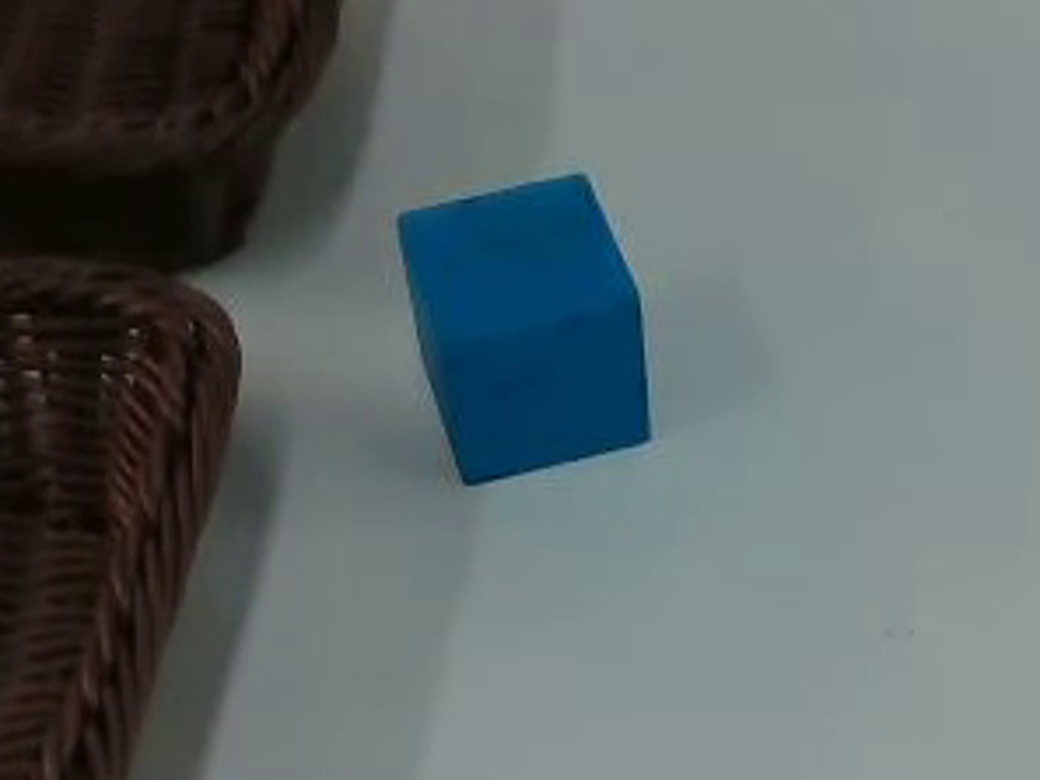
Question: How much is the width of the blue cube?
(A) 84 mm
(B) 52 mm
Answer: (B)

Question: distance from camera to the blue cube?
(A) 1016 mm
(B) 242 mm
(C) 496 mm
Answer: (C)

